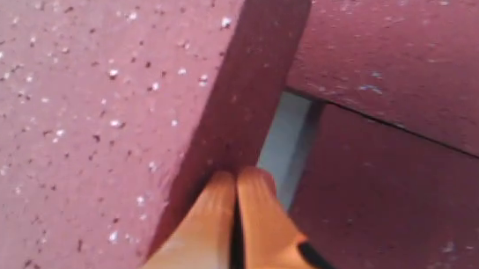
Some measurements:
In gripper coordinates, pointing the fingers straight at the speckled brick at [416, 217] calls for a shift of 9.4 cm to the right and 7.4 cm down.
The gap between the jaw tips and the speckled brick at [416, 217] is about 15.0 cm.
